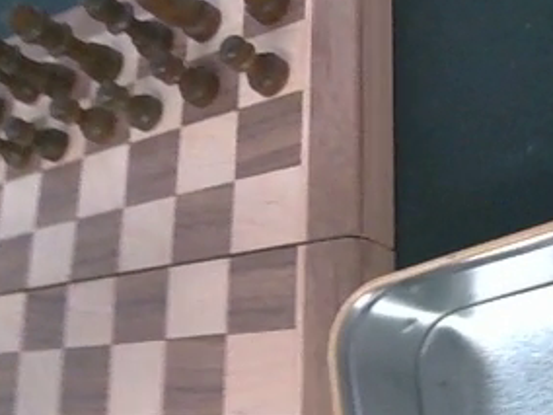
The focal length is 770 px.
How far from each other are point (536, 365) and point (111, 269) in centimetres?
17.7

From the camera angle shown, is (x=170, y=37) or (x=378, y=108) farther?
(x=170, y=37)

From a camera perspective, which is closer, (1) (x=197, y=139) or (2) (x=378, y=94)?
(2) (x=378, y=94)

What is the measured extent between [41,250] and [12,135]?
2.10 inches

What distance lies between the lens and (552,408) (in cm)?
21.6

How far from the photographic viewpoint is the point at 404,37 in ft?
0.96

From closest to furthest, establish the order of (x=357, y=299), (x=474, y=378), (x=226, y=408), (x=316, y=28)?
(x=357, y=299) → (x=474, y=378) → (x=226, y=408) → (x=316, y=28)

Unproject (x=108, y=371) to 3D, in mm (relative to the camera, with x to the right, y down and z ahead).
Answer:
(-67, 66, 305)

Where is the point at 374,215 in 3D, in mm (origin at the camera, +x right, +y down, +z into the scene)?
(34, 3, 259)

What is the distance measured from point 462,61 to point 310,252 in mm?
88

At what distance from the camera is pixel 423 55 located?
28.4cm

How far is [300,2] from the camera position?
29.5 centimetres

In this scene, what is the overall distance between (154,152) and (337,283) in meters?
0.11

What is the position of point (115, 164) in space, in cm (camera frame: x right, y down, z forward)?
(-6.9, -1.8, 33.8)

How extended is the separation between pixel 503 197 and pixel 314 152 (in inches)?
2.63

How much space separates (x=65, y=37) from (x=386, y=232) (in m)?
0.17

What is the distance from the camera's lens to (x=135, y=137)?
0.33 m

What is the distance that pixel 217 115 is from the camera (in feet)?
1.00

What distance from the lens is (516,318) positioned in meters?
0.23

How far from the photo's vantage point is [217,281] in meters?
0.28

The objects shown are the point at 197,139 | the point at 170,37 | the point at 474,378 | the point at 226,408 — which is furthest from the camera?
the point at 170,37

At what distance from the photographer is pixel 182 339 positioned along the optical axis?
0.28 metres

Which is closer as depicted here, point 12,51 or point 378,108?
point 378,108
